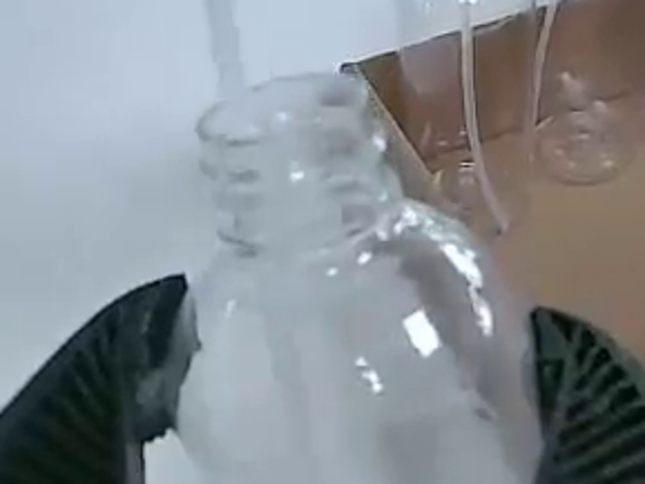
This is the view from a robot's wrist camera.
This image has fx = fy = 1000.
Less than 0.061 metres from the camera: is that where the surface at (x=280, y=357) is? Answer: No
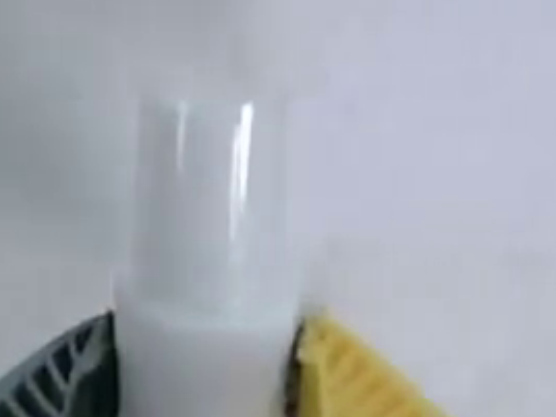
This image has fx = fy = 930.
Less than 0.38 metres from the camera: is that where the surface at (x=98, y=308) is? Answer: Yes
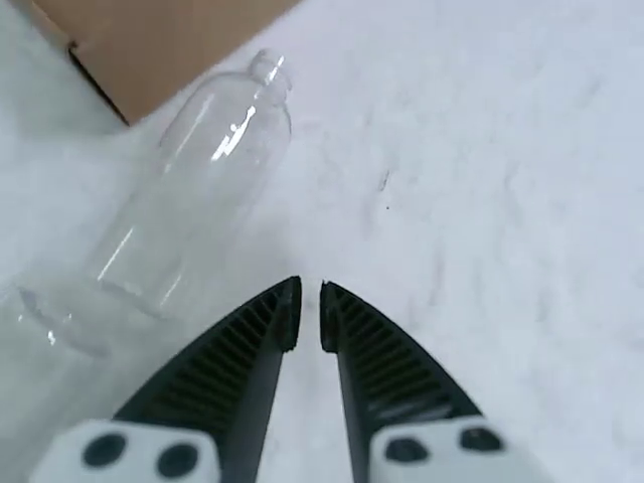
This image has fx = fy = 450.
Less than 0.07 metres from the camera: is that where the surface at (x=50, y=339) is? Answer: No
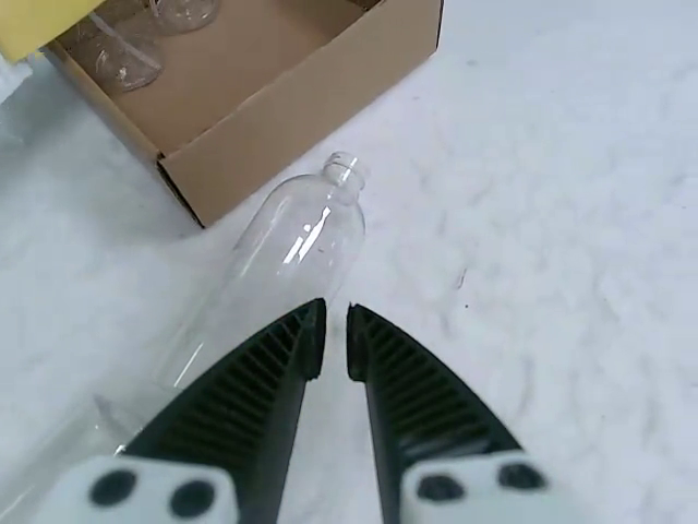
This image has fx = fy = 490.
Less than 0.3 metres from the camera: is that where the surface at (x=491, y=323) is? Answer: Yes
